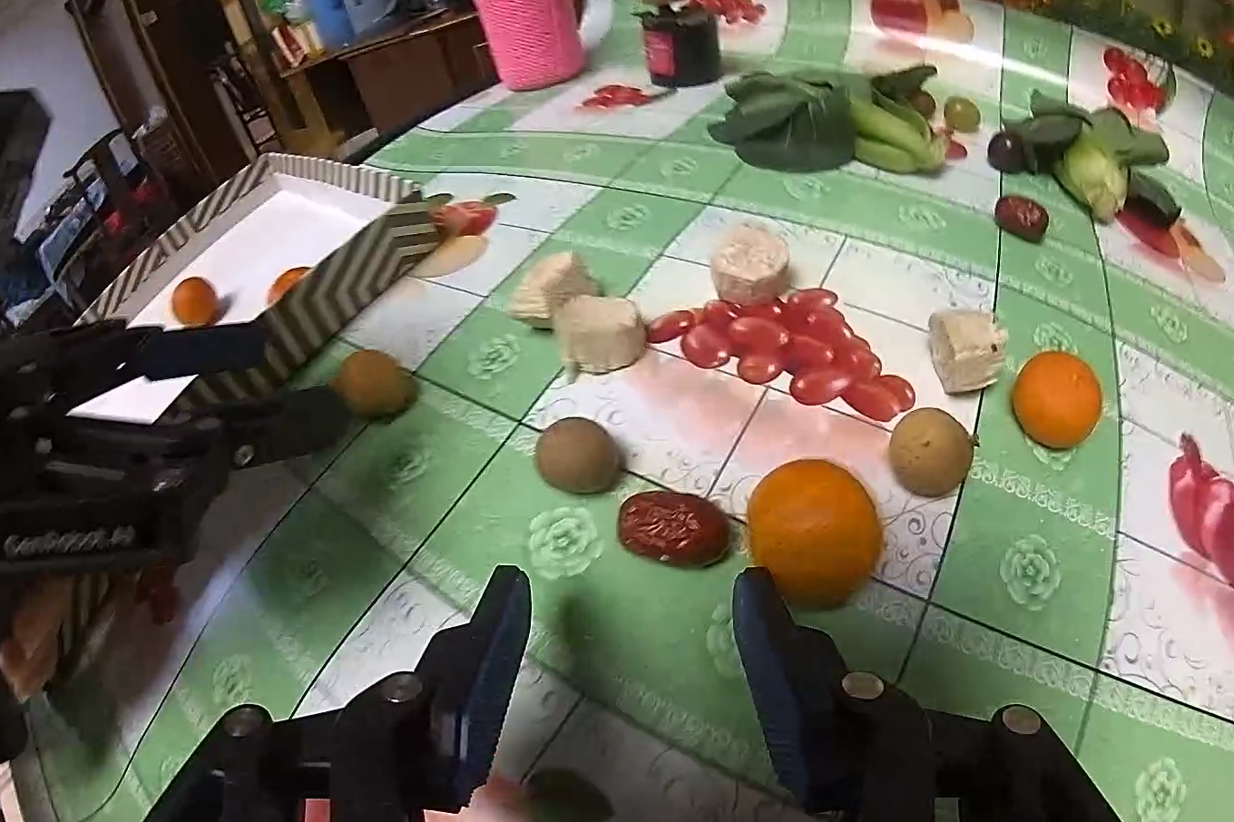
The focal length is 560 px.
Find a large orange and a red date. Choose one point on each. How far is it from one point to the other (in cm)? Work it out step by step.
Large orange: at (814, 532), depth ≈ 11.4 cm
Red date: at (673, 527), depth ≈ 13.5 cm
Offset in the image plane ≈ 2.9 cm
Depth offset = 13.5 − 11.4 = 2.1 cm
Distance = √(offset in the image plane² + depth offset²) = √(2.9² + 2.1²) = 3.6 cm
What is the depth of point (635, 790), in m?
0.11
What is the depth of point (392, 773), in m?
0.05
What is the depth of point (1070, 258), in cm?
19.2
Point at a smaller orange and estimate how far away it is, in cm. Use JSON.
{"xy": [1057, 398], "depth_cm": 13.0}
